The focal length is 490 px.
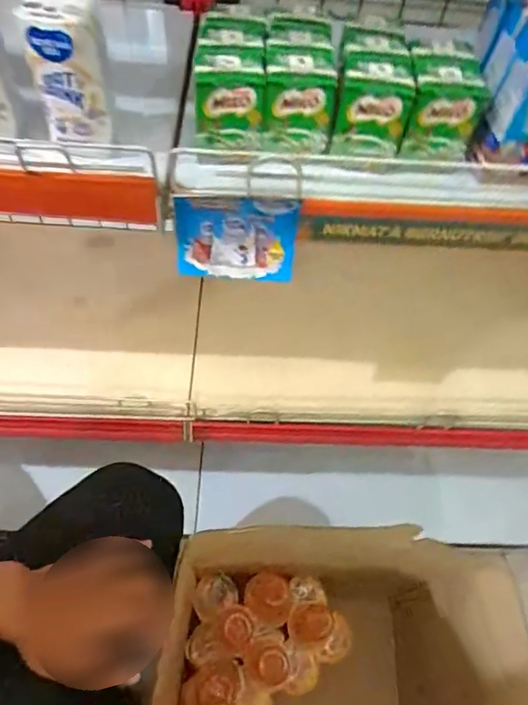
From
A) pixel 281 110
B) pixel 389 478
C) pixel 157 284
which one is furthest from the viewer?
pixel 389 478

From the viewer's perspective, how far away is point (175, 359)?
2.305 feet

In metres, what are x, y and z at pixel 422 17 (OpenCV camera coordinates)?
(0.190, -0.401, 0.581)

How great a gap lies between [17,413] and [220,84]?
19.66 inches

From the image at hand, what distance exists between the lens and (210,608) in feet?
2.682

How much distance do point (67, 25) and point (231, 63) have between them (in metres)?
0.112

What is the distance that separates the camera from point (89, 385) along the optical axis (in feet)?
2.224

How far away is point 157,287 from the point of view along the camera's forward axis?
31.05 inches

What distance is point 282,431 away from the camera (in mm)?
677

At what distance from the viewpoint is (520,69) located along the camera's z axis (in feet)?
1.139

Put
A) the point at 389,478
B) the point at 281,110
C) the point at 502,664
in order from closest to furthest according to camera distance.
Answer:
the point at 281,110 → the point at 502,664 → the point at 389,478

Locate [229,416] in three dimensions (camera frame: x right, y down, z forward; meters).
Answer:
(-0.046, 0.087, 0.670)

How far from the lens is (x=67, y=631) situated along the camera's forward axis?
40.9cm

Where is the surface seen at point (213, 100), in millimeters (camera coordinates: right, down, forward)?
(-37, -186, 360)

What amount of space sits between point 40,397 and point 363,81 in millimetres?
536

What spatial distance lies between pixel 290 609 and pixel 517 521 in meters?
0.490

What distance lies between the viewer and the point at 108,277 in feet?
2.547

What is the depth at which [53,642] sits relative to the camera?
1.325 feet

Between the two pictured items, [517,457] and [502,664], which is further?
[517,457]

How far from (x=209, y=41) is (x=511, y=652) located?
0.696 m

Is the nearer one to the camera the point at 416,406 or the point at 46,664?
the point at 46,664

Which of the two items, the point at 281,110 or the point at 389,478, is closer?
the point at 281,110

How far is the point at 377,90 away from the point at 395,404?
1.388 feet
